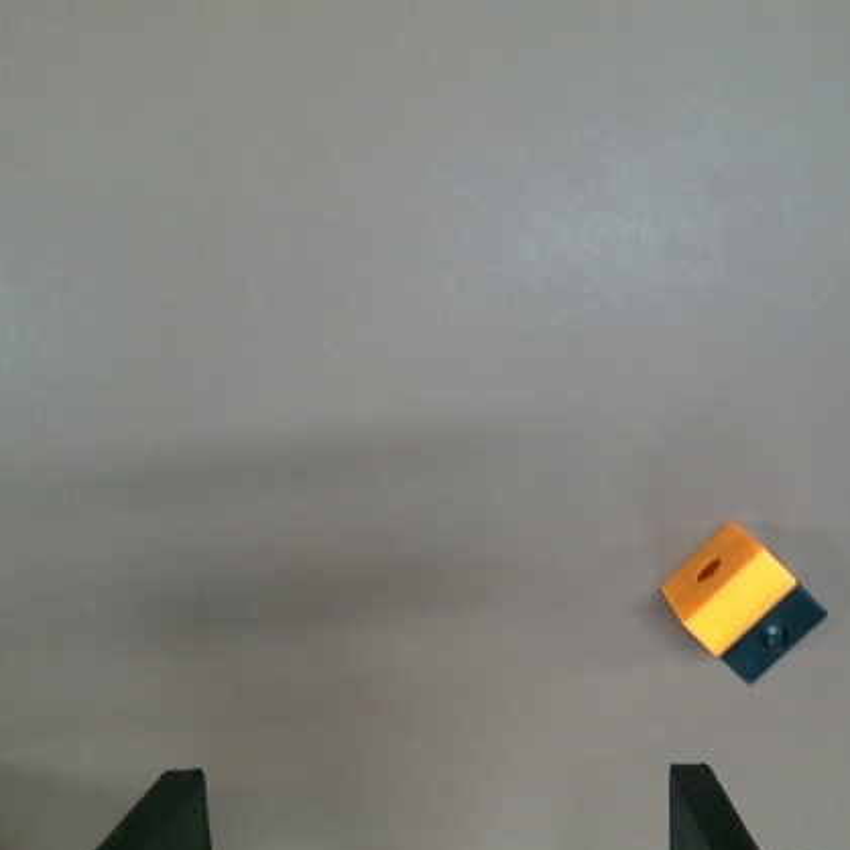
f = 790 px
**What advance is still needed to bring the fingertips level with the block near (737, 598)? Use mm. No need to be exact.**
337

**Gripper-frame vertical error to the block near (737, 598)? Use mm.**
49 down

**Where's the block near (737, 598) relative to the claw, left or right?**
right

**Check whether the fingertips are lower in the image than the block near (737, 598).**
yes

